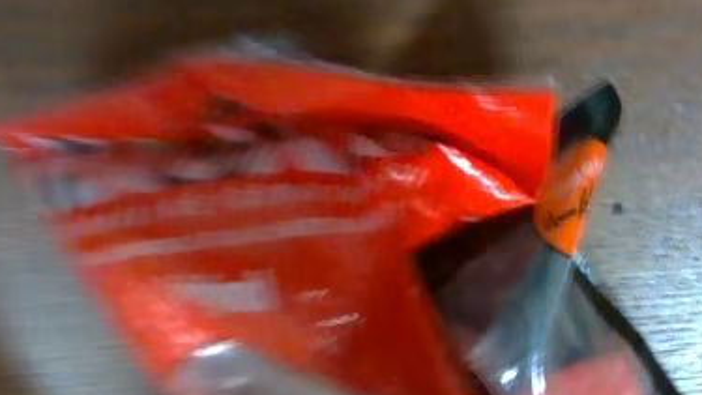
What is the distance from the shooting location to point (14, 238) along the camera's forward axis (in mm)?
165

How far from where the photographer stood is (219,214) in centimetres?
12.9

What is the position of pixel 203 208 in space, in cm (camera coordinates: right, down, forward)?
(-3.1, 0.3, 13.0)

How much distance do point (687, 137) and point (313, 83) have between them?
0.293 feet

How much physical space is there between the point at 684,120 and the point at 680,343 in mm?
60

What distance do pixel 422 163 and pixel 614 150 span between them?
52 millimetres

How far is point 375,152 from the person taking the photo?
0.411ft

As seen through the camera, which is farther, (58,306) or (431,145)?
(58,306)

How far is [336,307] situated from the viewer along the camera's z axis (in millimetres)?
126

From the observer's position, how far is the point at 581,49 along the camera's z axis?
13.7 centimetres

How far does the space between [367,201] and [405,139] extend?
15 millimetres

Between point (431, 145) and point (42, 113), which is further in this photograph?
point (42, 113)

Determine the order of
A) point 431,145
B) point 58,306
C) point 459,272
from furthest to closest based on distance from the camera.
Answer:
1. point 58,306
2. point 459,272
3. point 431,145

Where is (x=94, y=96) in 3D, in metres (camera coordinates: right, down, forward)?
(-0.061, -0.024, 0.152)

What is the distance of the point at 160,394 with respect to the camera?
0.17m

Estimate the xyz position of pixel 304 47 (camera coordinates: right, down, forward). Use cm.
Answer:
(-1.0, -3.5, 14.4)

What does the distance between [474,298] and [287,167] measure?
5.6 cm

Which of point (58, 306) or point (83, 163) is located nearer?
point (83, 163)

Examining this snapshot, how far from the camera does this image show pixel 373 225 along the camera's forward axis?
12.5 cm

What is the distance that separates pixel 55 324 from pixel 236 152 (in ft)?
0.27

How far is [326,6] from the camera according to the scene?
0.461 ft

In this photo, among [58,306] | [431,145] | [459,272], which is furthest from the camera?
[58,306]

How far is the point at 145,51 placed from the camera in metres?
0.15
